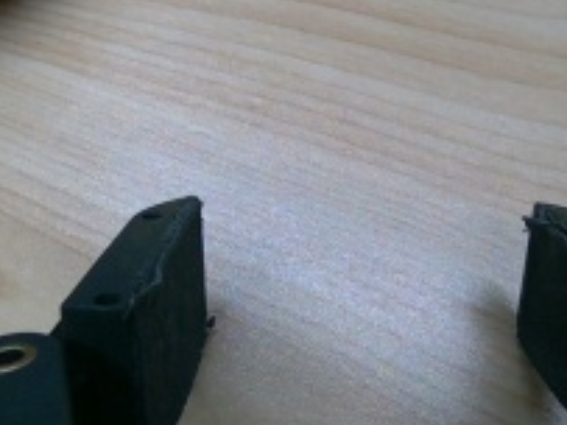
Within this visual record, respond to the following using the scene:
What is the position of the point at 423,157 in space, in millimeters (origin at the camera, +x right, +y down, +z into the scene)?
(29, -11, 123)

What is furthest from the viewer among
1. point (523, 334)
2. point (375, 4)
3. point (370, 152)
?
point (375, 4)

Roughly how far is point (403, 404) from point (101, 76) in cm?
9.4

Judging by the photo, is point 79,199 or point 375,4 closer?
point 79,199

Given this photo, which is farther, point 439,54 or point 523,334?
point 439,54

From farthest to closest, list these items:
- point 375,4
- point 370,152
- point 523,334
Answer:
1. point 375,4
2. point 370,152
3. point 523,334

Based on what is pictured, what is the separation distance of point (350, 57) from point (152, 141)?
0.158 ft

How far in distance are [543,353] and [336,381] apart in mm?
34

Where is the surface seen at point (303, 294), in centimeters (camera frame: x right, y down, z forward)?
(0.4, 1.5, 11.0)

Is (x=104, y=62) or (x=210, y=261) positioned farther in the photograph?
(x=104, y=62)

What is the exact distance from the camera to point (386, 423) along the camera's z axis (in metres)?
0.097

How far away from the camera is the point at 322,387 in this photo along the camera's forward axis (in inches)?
3.98

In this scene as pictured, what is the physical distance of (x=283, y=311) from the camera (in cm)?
10.8

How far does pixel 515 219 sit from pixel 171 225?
6.8 cm

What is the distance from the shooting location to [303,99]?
132mm

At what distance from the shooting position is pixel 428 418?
0.320 ft

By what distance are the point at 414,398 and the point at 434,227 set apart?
33 millimetres

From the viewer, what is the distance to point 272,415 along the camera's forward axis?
99 millimetres

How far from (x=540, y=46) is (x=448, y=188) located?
47 millimetres

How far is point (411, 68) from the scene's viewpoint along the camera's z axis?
136 mm

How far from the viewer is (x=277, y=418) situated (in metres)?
0.099

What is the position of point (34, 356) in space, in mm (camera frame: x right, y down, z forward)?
(-25, 15, 63)

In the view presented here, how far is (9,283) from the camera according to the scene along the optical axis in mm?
112
